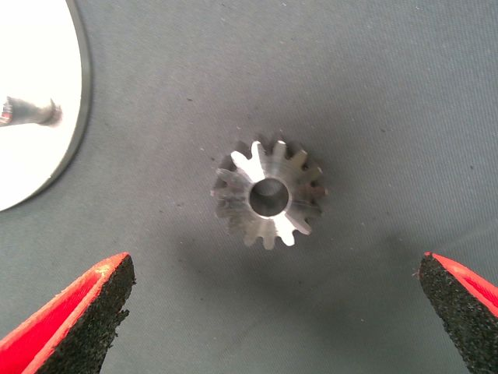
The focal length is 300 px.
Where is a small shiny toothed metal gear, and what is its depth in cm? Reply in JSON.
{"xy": [267, 196], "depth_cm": 12.1}
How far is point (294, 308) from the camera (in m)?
0.150
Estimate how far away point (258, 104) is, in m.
0.120
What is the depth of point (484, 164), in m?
0.128
